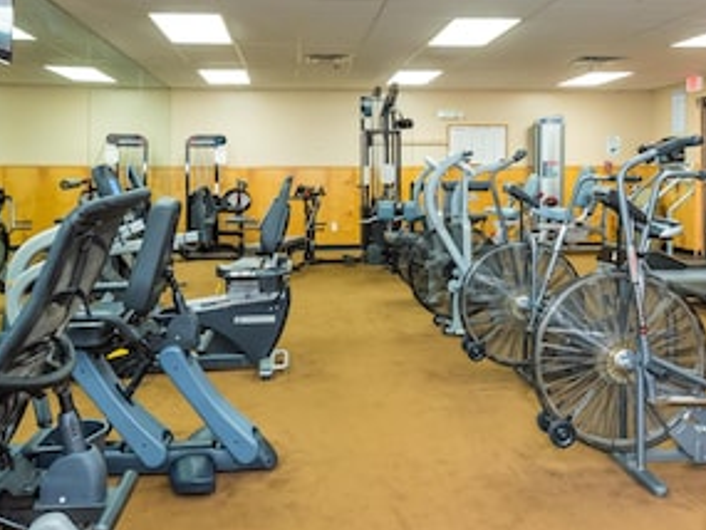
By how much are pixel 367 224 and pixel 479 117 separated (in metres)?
3.27

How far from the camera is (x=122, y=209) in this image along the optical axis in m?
1.29

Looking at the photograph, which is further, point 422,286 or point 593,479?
point 422,286

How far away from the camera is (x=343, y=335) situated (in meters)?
5.17

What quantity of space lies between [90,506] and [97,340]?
104 centimetres

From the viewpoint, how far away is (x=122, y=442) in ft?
9.64

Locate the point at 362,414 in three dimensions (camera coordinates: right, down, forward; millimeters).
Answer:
(49, 743, 3543)

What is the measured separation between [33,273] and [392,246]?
431 cm

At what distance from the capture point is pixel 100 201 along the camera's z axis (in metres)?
1.19

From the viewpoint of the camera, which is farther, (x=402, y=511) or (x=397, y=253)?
(x=397, y=253)

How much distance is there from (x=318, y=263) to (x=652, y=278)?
621 cm

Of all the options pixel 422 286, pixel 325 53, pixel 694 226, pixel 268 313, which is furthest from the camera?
pixel 694 226

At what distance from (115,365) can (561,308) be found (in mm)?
1949

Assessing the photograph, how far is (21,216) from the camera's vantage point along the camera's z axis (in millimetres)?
7289

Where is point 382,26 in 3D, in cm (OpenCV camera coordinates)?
(27, -224, 579)

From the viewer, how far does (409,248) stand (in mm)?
6052

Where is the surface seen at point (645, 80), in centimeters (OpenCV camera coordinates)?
(427, -274, 928)

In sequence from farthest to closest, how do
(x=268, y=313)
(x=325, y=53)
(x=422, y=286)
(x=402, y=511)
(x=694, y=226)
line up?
(x=694, y=226) → (x=325, y=53) → (x=422, y=286) → (x=268, y=313) → (x=402, y=511)

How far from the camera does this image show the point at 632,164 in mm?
2682

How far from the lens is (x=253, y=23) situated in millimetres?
5673

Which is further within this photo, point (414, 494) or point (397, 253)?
point (397, 253)

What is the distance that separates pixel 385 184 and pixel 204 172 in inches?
126

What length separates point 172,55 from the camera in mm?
7153
